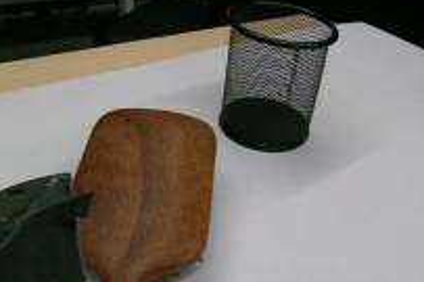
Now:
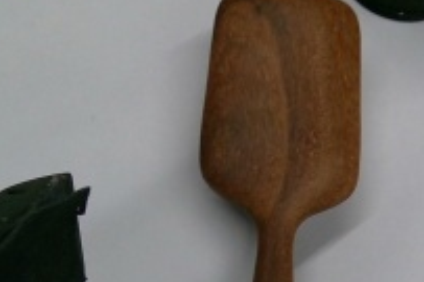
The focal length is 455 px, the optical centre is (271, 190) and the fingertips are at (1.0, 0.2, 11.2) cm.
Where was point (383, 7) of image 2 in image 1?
[248, 141]
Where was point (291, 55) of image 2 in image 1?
[151, 150]
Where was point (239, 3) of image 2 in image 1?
[113, 117]
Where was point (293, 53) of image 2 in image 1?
[153, 148]
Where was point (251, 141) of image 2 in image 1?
[105, 209]
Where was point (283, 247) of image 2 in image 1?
out of view
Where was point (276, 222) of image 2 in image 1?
[119, 275]
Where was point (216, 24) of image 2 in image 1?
[92, 132]
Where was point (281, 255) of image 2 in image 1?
out of view
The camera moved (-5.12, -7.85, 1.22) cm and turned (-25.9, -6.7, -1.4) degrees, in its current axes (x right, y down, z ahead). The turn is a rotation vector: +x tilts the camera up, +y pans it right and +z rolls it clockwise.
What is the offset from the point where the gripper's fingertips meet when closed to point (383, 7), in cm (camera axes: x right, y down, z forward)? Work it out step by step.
Match in image 1: (248, 141)
Lens distortion: small
With the camera's turn undone = (248, 141) rotated by (25.9, 6.7, 1.4) degrees = (307, -95)
Parallax in y = -95 - 7 = -102 px
Pixels from centre = -95 - 190 = -285 px
Depth = (focal length · move down - pixels from centre · move ahead) / parallax = (455 · (-7.85) - (-285) · 1.22) / (-102) = (-3571.75 - (-347.7)) / (-102) = -3224.05 / (-102) = 31.6 cm
Right of the camera = (x - centre x) · depth / focal length = (383 - 271) · 31.6 / 455 = 7.8 cm
Down from the camera = (y - centre y) · depth / focal length = (7 - 190) · 31.6 / 455 = -12.7 cm
From the fingertips = (right, down, depth) - fingertips = (7.8, -12.7, 31.6) - (1.0, 0.2, 11.2) = (6.8, -12.9, 20.4) cm
Between the fingers? no
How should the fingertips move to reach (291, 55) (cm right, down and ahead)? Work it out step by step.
Match in image 1: (151, 150)
Lens distortion: small
With the camera's turn undone = (151, 150) rotated by (25.9, 6.7, 1.4) degrees = (197, -81)
Parallax in y = -81 - 55 = -136 px
Pixels from centre = -81 - 190 = -271 px
Depth = (focal length · move down - pixels from centre · move ahead) / parallax = (455 · (-7.85) - (-271) · 1.22) / (-136) = (-3571.75 - (-330.62)) / (-136) = -3241.13 / (-136) = 23.8 cm
Right of the camera = (x - centre x) · depth / focal length = (291 - 271) · 23.8 / 455 = 1.0 cm
Down from the camera = (y - centre y) · depth / focal length = (55 - 190) · 23.8 / 455 = -7.1 cm
From the fingertips = (right, down, depth) - fingertips = (1.0, -7.1, 23.8) - (1.0, 0.2, 11.2) = (0.0, -7.3, 12.6) cm
Between the fingers? no
